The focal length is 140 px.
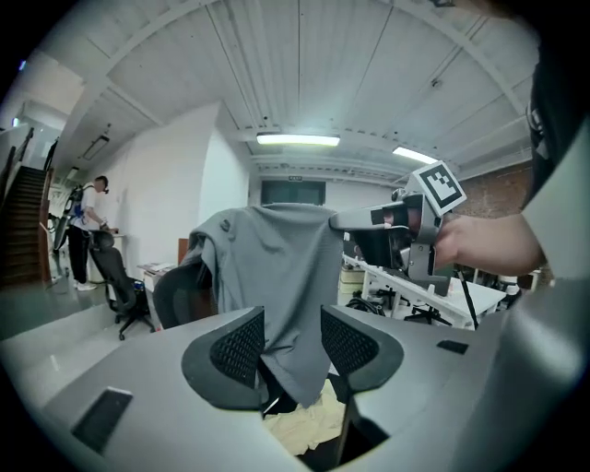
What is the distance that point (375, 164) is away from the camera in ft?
8.99

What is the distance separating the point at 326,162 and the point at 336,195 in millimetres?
1210

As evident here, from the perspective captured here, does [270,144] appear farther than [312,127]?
Yes

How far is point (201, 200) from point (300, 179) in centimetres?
249.1

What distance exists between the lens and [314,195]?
3.99m

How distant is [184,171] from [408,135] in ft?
11.67

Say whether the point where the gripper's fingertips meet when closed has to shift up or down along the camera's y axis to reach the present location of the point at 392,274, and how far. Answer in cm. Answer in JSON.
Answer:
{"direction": "down", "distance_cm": 26.6}

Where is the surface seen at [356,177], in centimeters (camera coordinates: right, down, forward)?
(173.7, -169.1, 356.5)

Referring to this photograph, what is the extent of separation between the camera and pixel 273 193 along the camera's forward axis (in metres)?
4.03

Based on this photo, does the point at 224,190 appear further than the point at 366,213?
Yes

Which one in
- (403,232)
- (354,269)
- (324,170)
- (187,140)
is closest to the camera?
(403,232)

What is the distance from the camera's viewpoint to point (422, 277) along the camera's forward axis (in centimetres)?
14.6

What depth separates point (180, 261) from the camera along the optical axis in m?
1.32

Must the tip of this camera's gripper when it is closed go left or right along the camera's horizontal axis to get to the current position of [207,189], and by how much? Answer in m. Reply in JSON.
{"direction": "left", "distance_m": 1.043}

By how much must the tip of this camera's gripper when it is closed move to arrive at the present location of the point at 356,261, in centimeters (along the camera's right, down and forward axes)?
(85.5, 28.2, 173.3)

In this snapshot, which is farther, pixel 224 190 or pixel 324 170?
pixel 324 170

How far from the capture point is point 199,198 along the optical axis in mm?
1337

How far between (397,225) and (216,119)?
224.3 centimetres

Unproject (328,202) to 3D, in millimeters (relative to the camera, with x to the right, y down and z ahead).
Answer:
(995, -1026, 3942)

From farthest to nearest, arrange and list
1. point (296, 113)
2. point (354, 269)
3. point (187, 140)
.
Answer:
point (354, 269)
point (296, 113)
point (187, 140)

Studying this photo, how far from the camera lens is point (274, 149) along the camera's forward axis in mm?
2766

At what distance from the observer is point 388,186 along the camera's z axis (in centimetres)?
386.0

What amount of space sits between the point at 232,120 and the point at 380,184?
4277 mm

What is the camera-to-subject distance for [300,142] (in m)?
1.84

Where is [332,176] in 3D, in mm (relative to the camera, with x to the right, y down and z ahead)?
(1043, -1685, 3605)

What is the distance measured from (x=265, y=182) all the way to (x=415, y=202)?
433.1 cm

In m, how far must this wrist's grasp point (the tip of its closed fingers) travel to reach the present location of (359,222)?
0.13
